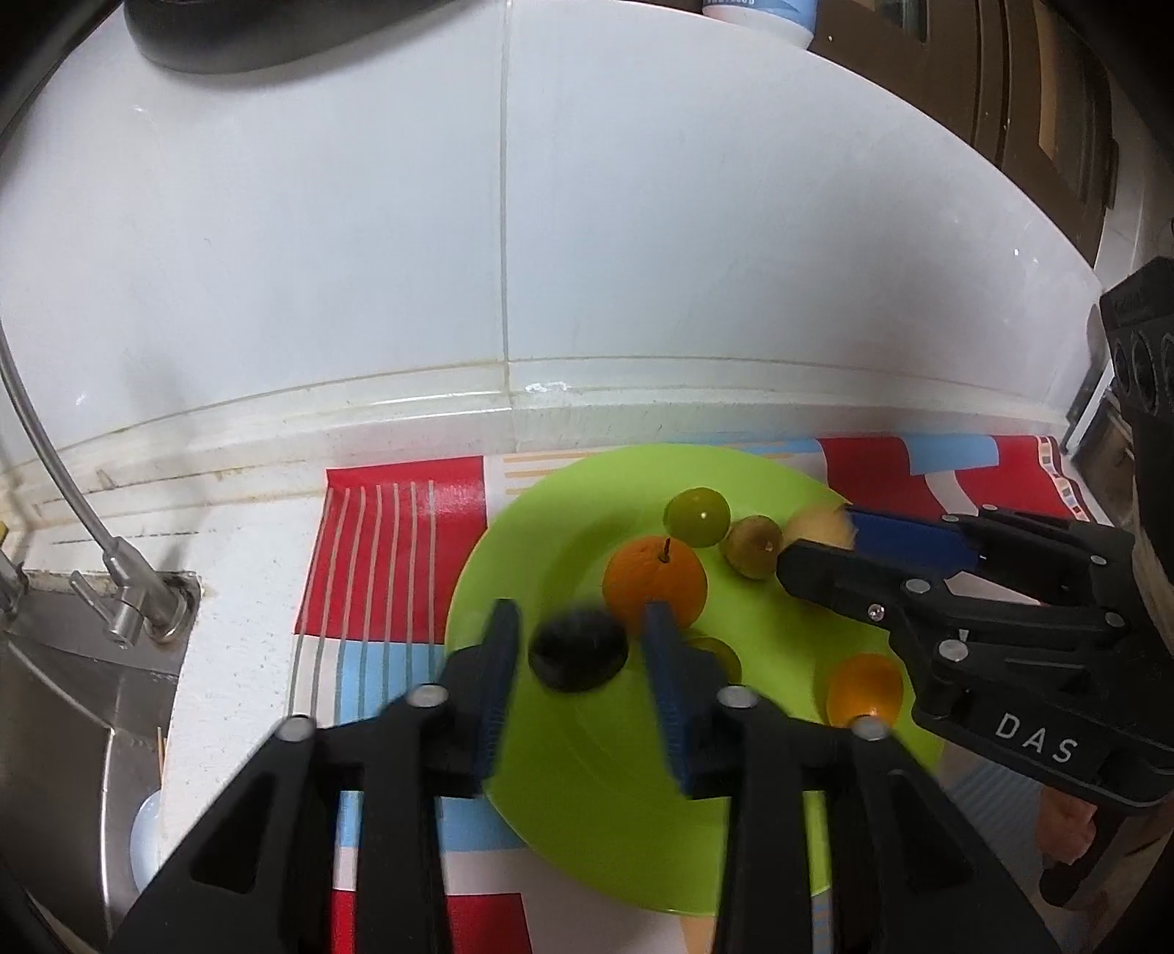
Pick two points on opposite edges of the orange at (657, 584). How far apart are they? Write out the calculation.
Physical size ≈ 4.0 cm
Endpoints: (602, 591), (706, 578)
Size in pixels = √((706 - 602)² + (591 - 578)²) = 105 px
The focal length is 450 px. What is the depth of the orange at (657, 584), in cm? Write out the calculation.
Distance = focal length · physical size / size in pixels = 450 · 4.0 / 105 = 17.1 cm
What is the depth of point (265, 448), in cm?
20.7
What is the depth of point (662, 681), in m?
0.084
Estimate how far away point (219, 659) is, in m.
0.153
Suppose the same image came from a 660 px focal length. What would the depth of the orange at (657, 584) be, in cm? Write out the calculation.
Distance = focal length · physical size / size in pixels = 660 · 4.0 / 105 = 25.1 cm
